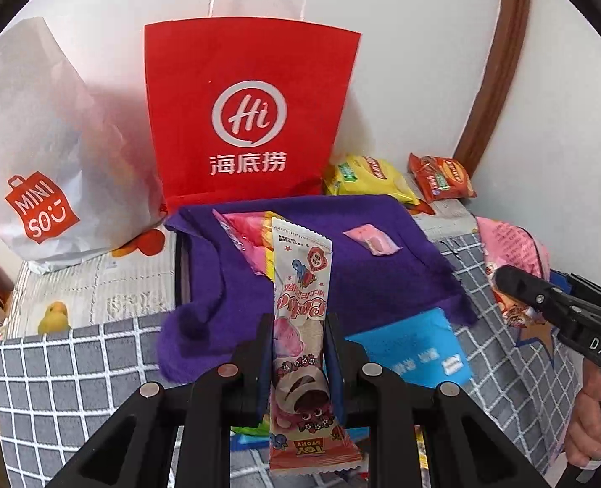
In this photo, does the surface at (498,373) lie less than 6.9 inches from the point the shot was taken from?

no

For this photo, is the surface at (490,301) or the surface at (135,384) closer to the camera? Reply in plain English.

Looking at the surface at (490,301) and the surface at (135,384), the camera sits closer to the surface at (135,384).

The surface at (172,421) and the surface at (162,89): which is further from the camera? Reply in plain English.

Ranking the surface at (172,421) and the surface at (162,89) by depth, the farther comes out as the surface at (162,89).

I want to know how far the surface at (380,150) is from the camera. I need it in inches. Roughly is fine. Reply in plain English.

The depth of the surface at (380,150) is 20 inches.

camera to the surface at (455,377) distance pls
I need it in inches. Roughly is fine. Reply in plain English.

The surface at (455,377) is at a depth of 7 inches.

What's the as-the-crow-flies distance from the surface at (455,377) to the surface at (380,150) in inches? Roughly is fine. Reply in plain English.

The distance of the surface at (455,377) from the surface at (380,150) is about 18 inches.

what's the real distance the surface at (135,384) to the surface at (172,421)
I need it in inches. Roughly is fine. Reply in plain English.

The estimated distance from the surface at (172,421) to the surface at (135,384) is 7 inches.

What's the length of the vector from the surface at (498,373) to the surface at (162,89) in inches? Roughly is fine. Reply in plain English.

The surface at (162,89) lies at a distance from the surface at (498,373) of about 21 inches.

